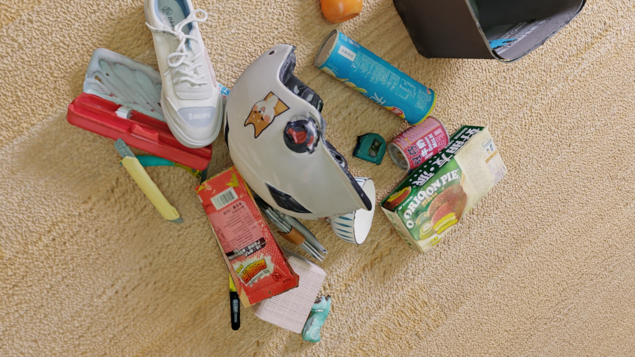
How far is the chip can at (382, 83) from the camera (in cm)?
77.4
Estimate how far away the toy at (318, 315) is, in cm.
82.4
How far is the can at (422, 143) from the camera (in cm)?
82.2
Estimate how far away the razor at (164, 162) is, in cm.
70.7
